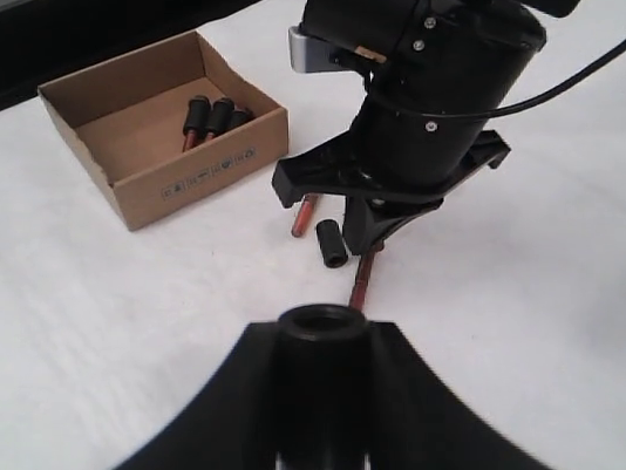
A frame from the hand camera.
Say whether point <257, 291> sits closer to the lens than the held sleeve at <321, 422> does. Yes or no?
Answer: no
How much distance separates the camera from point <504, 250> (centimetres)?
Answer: around 42.8 centimeters
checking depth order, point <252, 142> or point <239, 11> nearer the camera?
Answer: point <252, 142>
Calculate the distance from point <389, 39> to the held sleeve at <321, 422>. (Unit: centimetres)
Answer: around 19.2 centimeters
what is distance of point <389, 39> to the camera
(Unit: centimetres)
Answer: around 25.1 centimeters
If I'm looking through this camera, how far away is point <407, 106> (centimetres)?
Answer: around 27.4 centimeters
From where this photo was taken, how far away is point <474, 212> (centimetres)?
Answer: around 45.2 centimeters
